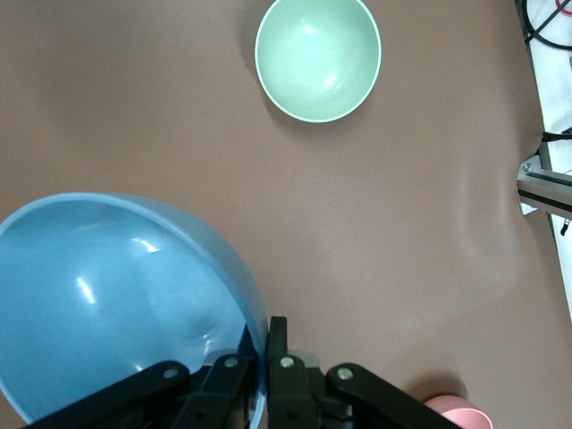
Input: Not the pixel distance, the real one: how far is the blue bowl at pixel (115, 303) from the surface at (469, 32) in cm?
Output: 48.4
